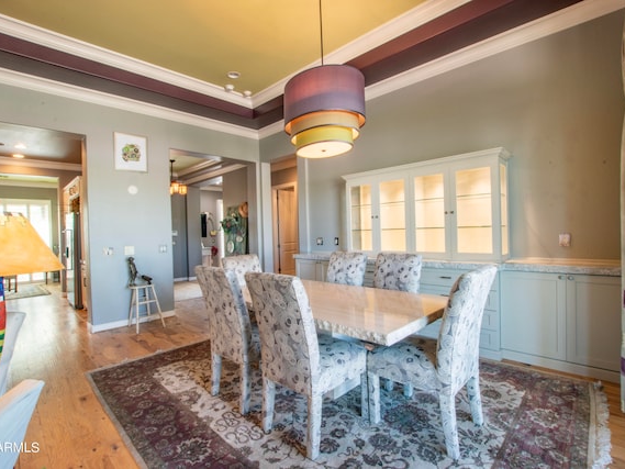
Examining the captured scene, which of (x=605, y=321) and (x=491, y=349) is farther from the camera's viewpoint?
(x=491, y=349)

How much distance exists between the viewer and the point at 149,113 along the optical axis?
463 centimetres

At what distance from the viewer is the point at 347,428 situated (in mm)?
2024

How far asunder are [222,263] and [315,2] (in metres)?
2.62

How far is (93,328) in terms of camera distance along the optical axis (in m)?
4.15

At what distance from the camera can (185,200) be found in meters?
8.73

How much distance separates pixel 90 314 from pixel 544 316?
5.01m

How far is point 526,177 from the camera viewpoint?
3106 mm

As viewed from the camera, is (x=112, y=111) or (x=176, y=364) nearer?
(x=176, y=364)

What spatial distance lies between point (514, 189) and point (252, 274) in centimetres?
275

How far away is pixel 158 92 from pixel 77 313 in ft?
12.4

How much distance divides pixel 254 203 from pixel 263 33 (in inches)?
125

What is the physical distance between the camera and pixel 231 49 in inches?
141

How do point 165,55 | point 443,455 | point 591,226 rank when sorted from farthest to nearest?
1. point 165,55
2. point 591,226
3. point 443,455

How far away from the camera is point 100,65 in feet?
11.9

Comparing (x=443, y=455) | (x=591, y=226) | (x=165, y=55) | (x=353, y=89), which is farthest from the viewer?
(x=165, y=55)

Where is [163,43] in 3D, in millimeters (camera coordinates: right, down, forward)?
(-1572, -2009, 3444)

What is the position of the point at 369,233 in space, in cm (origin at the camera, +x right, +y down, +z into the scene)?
(71, -1, 411)

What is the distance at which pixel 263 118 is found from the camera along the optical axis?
525 cm

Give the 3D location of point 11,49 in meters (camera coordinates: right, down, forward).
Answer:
(-2.87, -1.76, 3.12)

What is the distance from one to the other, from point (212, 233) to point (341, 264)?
21.7 feet

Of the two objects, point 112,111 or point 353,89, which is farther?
point 112,111

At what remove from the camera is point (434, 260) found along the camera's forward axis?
3.34 meters
